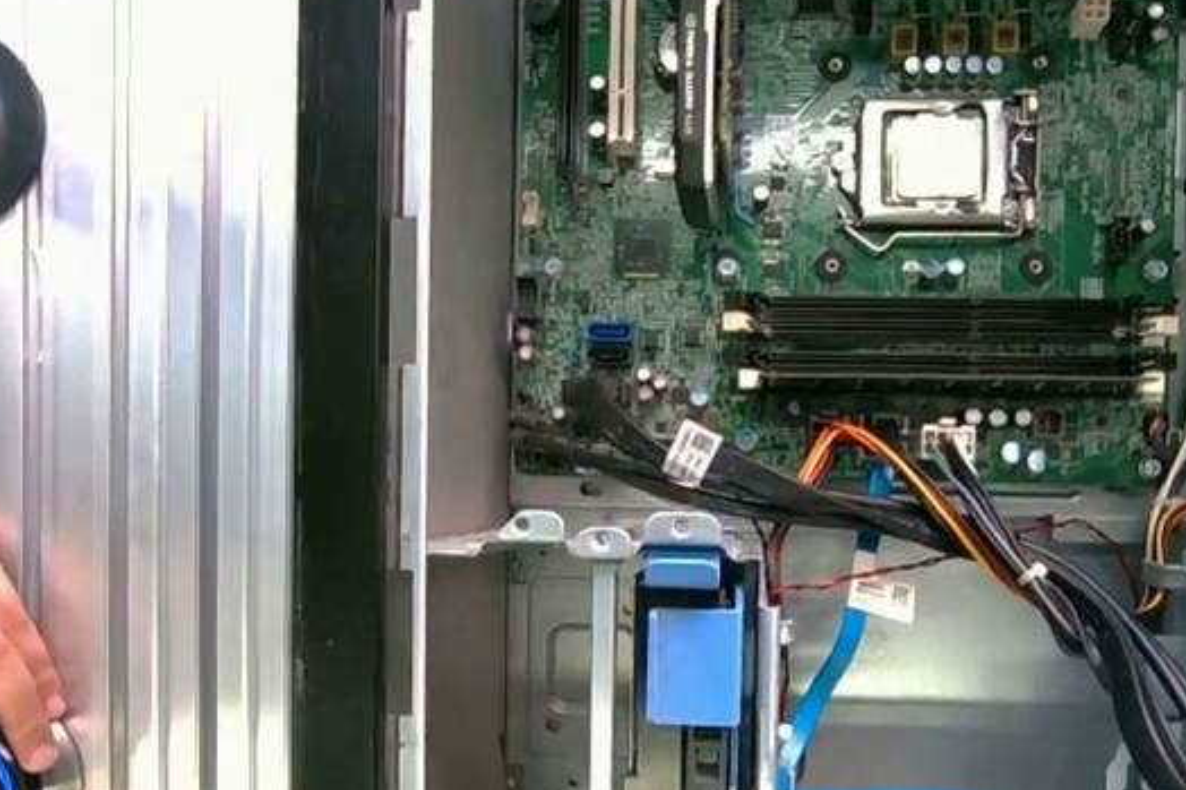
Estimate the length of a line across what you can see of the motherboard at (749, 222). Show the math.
Physical span ~ 24.3 cm
Edge pixels: (518, 220), (1175, 228)
Apparent span = sqrt((1175 - 518)**2 + (228 - 220)**2) = 657 px
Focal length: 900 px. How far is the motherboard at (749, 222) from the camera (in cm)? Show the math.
Depth = focal length * physical span / apparent span = 900 * 24.3 / 657 = 33.3 cm
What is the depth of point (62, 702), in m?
0.37
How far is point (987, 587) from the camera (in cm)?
35.1
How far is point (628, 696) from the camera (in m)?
0.21
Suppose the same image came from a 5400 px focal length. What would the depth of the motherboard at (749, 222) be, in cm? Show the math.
Depth = focal length * physical span / apparent span = 5400 * 24.3 / 657 = 199.7 cm
